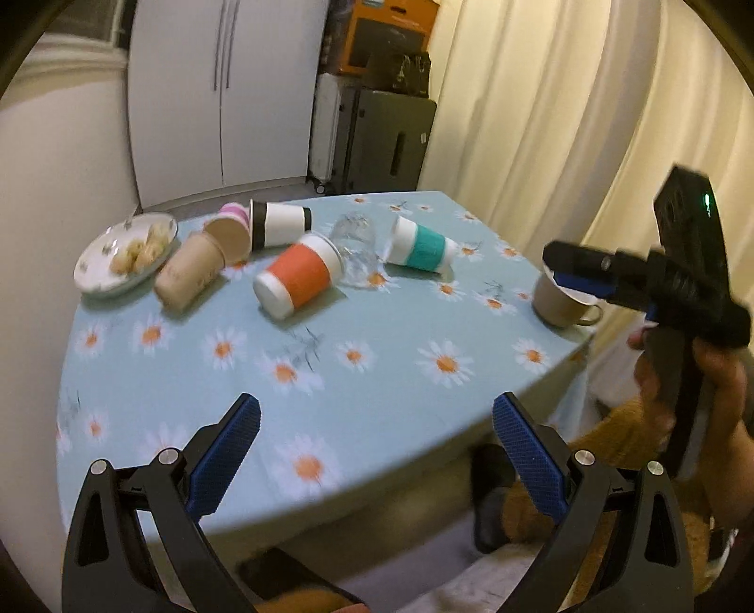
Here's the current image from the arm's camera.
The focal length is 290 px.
[request] Which of the teal-sleeved cup at column 422, row 245 and the table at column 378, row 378 is at the front, depth-wise? Return JSON.
[reply] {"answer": "table"}
[request] Which of the white wardrobe and the orange-sleeved cup at column 296, row 277 is at the front, depth-wise? Return JSON.
[reply] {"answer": "orange-sleeved cup"}
[request] Which of the tan mug and the brown paper cup at column 191, row 270 is at the front, depth-wise? Return JSON.
[reply] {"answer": "brown paper cup"}
[request] What's the orange-sleeved cup at column 296, row 277's width in millimeters? Roughly is fine. Return JSON.
[reply] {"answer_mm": 61}
[request] how far away is the pink-striped cup at column 232, row 219 from the camera in this shot
I need it in millimeters. Roughly is fine. Return JSON.
[reply] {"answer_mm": 329}
